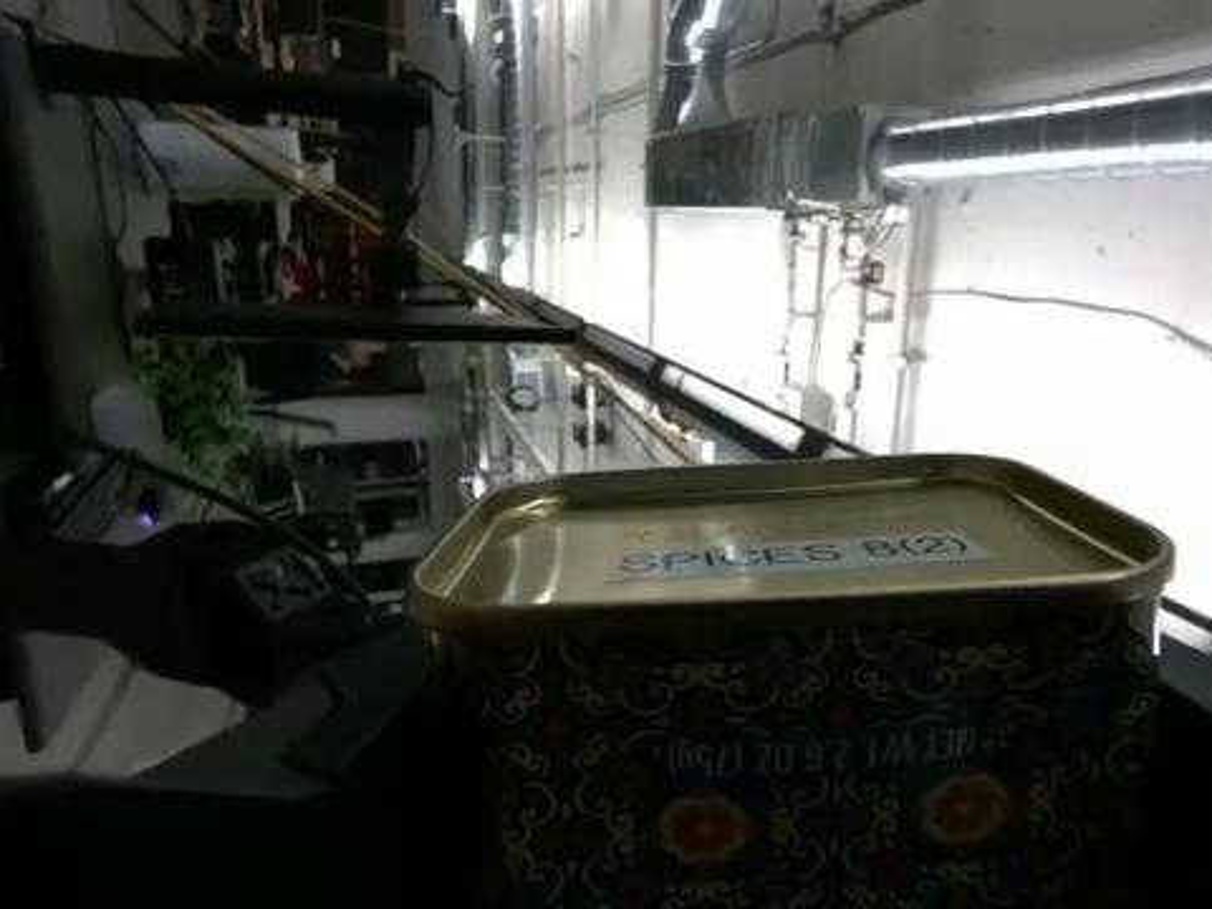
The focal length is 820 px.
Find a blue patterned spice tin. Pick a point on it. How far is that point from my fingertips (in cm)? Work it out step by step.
Where the fingertips would meet: at (767, 605), depth: about 11.0 cm
Blue patterned spice tin: at (804, 660), depth: about 6.8 cm
Forward = object depth - fingertip depth = 6.8 - 11.0 = -4.2 cm
Right of the fingertips: about -0.1 cm
Down from the fingertips: about -0.3 cm
Total distance = sqrt(forward^2 + right^2 + down^2) = sqrt((-4.2)^2 + (-0.1)^2 + (-0.3)^2) = 4.2 cm
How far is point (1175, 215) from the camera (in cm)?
206.7
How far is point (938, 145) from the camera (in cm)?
236.3
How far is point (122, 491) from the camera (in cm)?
117.6
